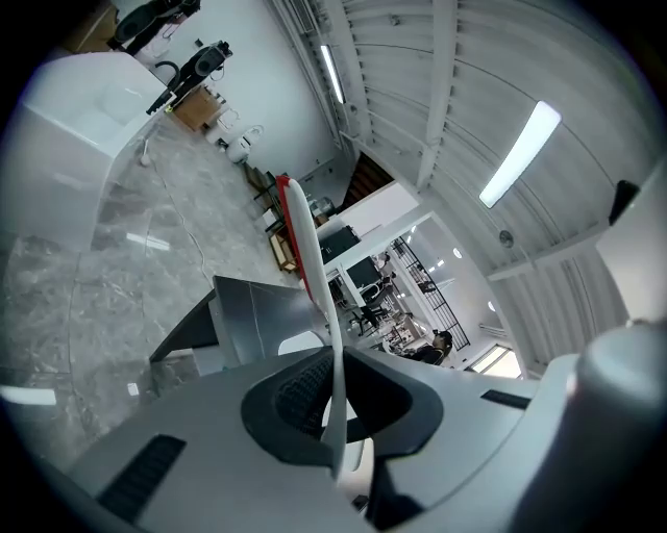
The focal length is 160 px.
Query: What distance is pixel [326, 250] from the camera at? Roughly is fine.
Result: About 3.1 meters.
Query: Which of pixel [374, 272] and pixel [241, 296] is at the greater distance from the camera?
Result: Pixel [374, 272].
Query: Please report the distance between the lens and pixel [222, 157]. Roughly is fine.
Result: About 2.4 meters.
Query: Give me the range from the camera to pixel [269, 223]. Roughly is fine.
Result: About 2.8 meters.
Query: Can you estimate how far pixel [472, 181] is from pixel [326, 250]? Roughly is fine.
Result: About 2.6 meters.
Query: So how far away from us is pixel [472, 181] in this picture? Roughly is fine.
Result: About 1.5 meters.
